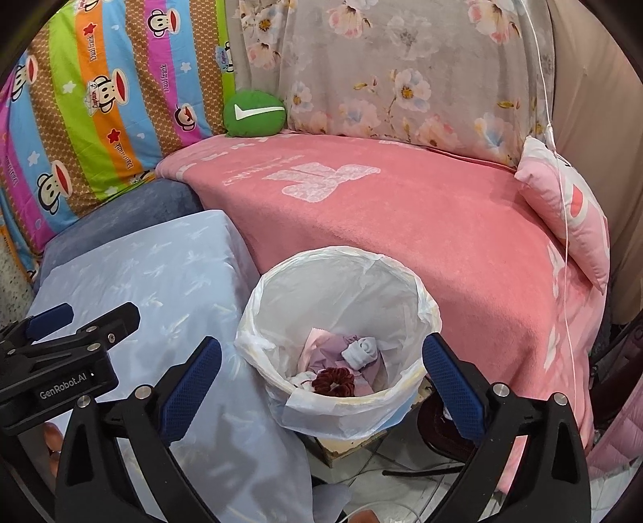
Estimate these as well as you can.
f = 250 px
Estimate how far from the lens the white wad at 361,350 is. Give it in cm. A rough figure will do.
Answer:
43 centimetres
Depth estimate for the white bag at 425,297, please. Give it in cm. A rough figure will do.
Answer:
31 centimetres
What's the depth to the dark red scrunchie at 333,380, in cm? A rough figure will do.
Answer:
38 centimetres
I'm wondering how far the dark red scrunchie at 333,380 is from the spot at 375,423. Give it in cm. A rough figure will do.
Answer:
14 centimetres
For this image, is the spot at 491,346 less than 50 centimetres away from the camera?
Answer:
yes
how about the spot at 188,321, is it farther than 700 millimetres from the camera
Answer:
no
